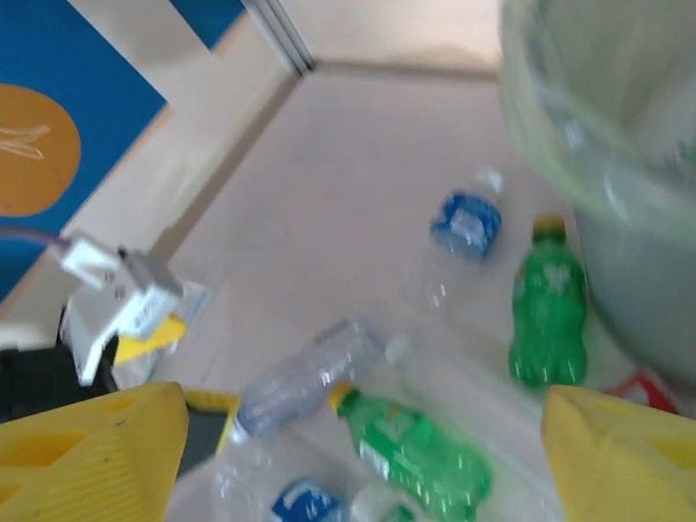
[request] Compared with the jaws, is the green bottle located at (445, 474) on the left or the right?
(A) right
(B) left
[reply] (A) right
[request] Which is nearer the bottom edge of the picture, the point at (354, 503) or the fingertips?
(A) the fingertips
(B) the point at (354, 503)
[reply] (B) the point at (354, 503)
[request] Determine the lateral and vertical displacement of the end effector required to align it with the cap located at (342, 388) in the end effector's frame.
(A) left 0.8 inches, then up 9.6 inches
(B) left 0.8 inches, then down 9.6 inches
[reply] (B) left 0.8 inches, then down 9.6 inches
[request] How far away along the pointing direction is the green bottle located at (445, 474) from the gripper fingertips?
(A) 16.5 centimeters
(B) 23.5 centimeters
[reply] (A) 16.5 centimeters
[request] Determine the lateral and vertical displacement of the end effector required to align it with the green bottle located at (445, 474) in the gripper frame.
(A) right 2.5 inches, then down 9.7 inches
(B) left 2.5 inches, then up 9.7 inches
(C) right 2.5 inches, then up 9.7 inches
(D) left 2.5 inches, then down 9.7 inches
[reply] (A) right 2.5 inches, then down 9.7 inches
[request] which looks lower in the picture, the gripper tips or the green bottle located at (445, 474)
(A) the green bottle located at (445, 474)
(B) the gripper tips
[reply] (A) the green bottle located at (445, 474)
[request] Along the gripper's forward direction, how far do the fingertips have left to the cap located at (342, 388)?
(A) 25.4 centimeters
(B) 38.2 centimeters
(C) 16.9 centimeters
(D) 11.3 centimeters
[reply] (A) 25.4 centimeters
